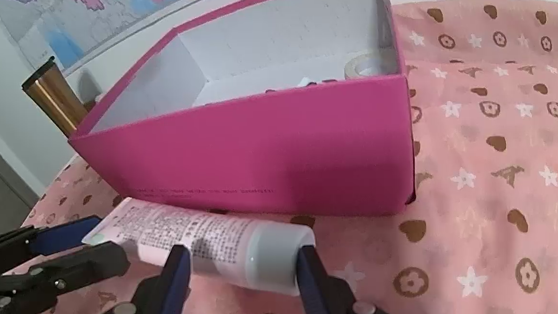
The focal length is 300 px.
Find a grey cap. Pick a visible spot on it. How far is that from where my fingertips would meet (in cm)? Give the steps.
Where the fingertips would meet: at (243, 260), depth ≈ 12.9 cm
Grey cap: at (277, 261), depth ≈ 11.7 cm
Forward = object depth − fingertip depth = 11.7 − 12.9 = -1.2 cm
Right of the fingertips ≈ 1.4 cm
Down from the fingertips ≈ -0.3 cm
Total distance = √(forward² + right² + down²) = √((-1.2)² + 1.4² + (-0.3)²) = 1.9 cm
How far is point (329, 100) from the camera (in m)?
0.13
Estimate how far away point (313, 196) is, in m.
0.19
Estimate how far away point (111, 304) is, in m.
0.23
